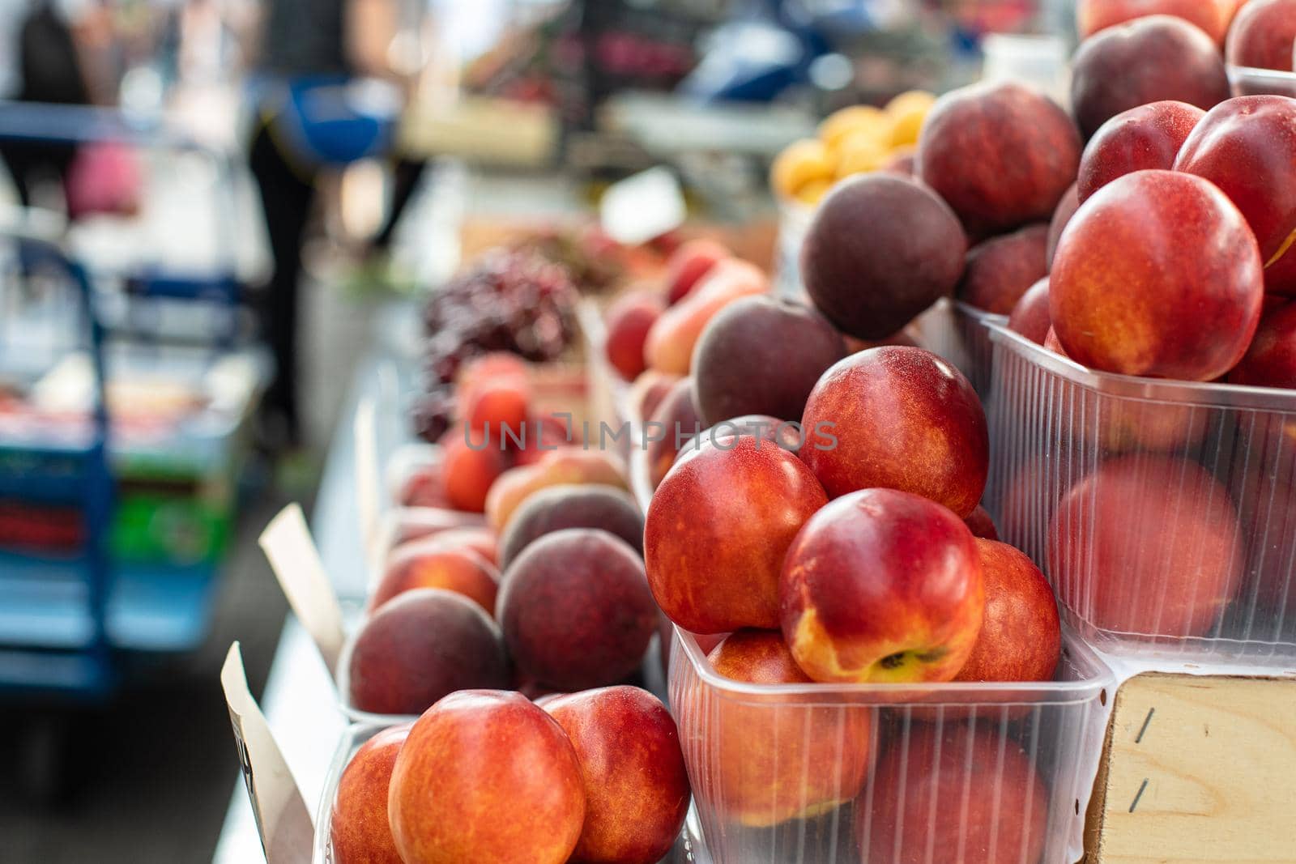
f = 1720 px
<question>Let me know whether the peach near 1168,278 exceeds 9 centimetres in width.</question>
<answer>No</answer>
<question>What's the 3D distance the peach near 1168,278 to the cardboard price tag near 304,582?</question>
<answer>About 39.7 centimetres</answer>
